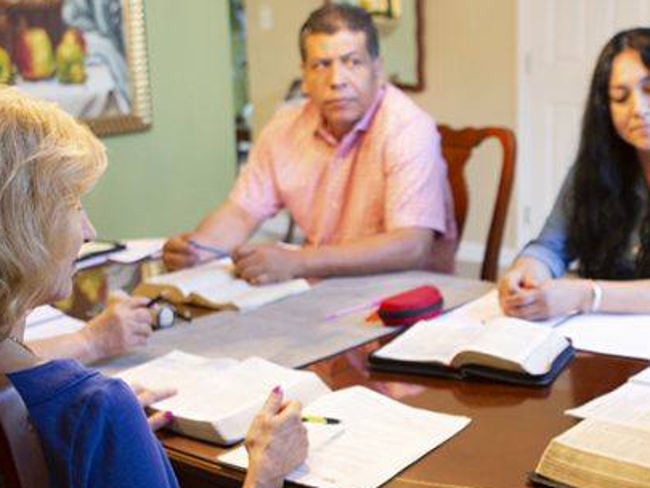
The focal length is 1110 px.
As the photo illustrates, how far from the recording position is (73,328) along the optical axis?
2081mm

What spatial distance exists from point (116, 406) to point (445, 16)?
4.73m

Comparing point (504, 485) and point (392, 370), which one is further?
point (392, 370)

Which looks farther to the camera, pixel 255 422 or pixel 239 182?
pixel 239 182

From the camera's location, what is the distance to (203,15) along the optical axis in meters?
4.44

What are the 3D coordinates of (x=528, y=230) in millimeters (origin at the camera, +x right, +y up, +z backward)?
(1044, 70, -5595)

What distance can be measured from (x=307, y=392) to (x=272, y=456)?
294 mm

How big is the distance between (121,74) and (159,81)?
0.17m

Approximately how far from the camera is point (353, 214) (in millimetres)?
2707

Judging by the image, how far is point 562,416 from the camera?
5.05 ft

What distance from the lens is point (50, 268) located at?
1.15 m

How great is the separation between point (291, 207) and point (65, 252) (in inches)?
66.8

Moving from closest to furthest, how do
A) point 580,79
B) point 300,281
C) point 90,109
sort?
point 300,281 < point 90,109 < point 580,79

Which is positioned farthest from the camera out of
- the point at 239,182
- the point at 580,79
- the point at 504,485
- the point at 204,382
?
the point at 580,79

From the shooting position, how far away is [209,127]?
453 centimetres

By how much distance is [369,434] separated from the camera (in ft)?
4.89

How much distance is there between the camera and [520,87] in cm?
537

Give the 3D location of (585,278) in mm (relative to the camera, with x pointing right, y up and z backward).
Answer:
(563, -74, -2353)

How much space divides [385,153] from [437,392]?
1080 millimetres

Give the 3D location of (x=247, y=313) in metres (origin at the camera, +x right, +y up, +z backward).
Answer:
(-0.14, -0.14, -2.15)

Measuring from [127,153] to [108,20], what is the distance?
0.48 meters

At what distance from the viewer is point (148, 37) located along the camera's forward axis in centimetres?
428

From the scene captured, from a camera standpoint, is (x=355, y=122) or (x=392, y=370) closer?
(x=392, y=370)
